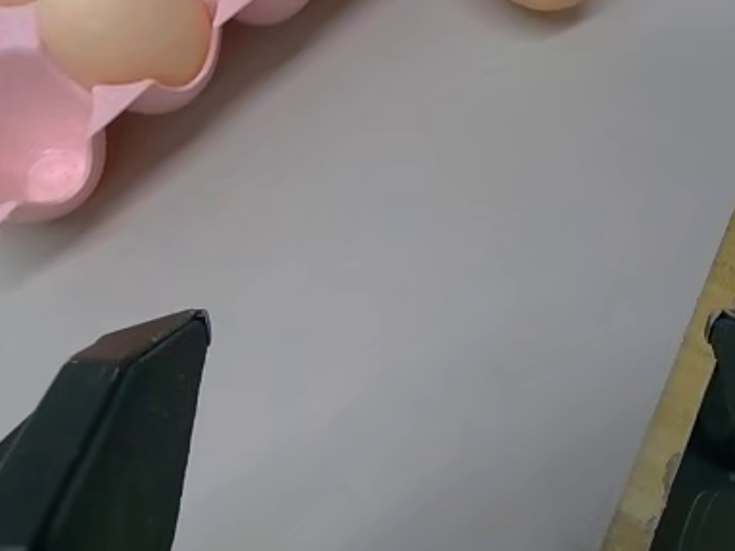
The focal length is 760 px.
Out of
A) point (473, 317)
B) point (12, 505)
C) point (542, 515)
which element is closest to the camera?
point (12, 505)

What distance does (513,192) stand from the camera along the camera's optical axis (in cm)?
20.9

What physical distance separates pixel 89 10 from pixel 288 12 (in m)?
0.058

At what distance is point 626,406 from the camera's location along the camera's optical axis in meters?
0.177

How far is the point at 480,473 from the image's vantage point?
0.172 metres

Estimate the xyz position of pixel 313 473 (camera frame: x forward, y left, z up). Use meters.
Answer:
(0.175, 0.012, -0.046)

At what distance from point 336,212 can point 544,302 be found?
0.062 metres

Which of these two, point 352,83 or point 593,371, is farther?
point 352,83

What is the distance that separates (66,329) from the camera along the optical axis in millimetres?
200

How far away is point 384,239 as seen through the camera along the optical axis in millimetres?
205

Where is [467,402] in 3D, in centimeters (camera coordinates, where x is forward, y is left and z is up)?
(18.1, -2.4, -3.1)

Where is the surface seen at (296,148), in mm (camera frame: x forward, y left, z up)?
(223, 21, 37)

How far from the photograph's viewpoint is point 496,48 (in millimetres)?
235

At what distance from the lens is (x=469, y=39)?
0.238 metres

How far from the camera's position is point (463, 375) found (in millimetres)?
184

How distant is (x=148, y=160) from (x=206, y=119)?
2.1 centimetres

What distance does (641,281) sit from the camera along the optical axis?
193 millimetres

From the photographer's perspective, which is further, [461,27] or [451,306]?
[461,27]

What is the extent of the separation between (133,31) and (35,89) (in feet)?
0.120

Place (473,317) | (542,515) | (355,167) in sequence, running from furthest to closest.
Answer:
(355,167), (473,317), (542,515)

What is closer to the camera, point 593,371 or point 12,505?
point 12,505

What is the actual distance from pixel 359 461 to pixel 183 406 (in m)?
0.092

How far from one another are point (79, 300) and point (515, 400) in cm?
11.7
